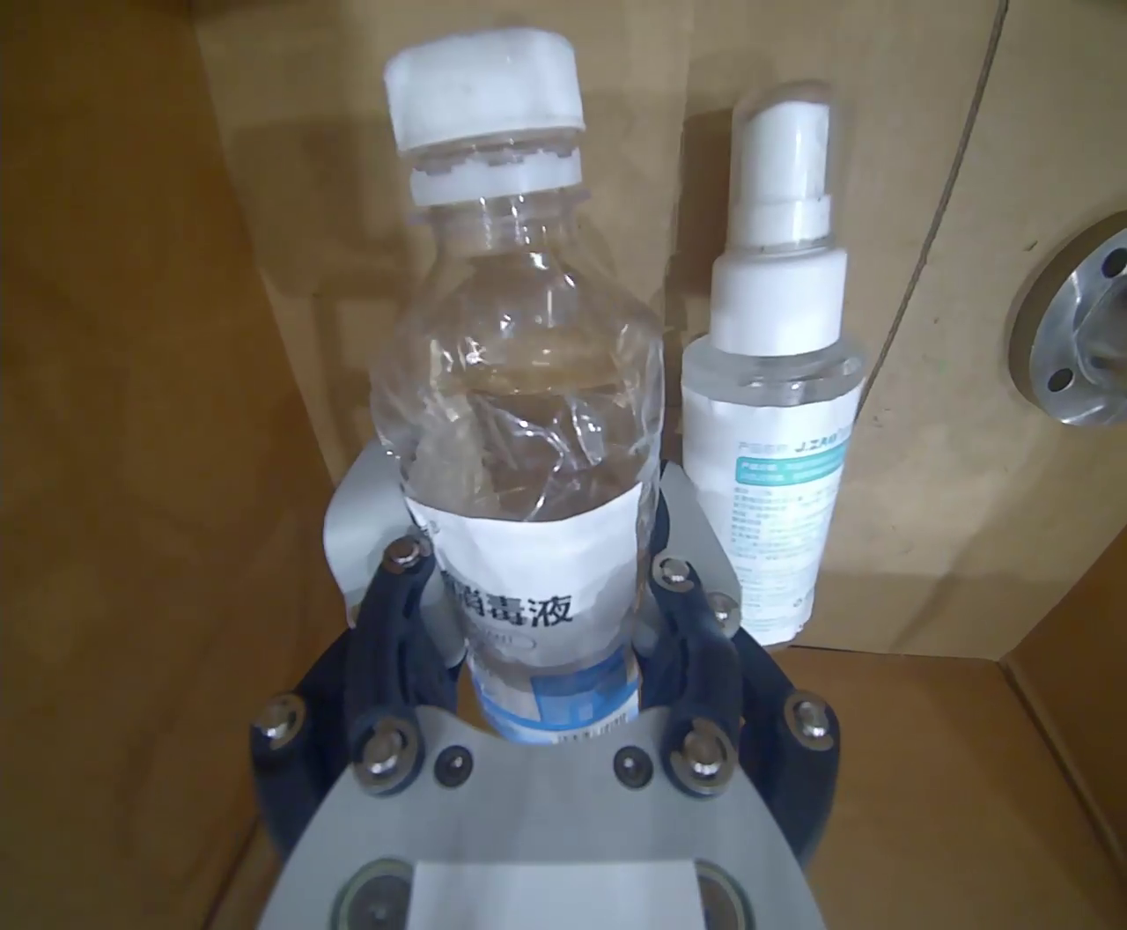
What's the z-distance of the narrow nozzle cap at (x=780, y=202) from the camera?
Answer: 7.8 cm
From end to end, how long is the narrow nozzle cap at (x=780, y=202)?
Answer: 2.7 cm
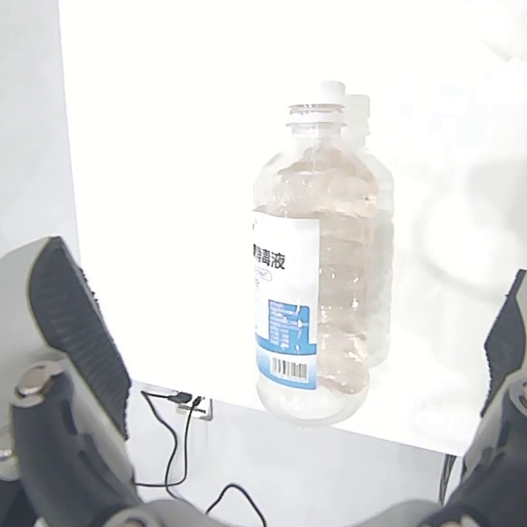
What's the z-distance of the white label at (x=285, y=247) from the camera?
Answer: 21.0 cm
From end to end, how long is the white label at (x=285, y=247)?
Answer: 8.7 cm
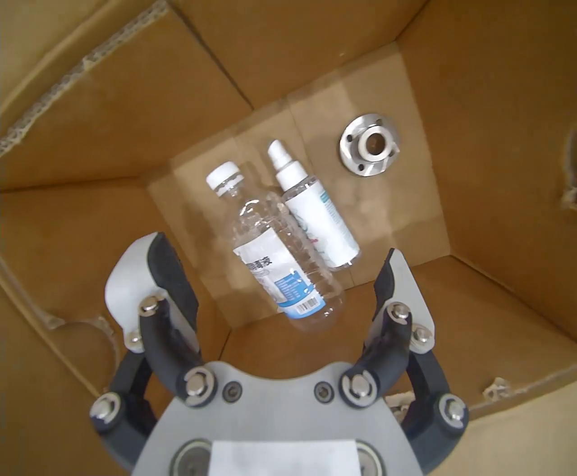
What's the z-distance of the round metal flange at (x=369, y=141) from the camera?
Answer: 19.3 cm
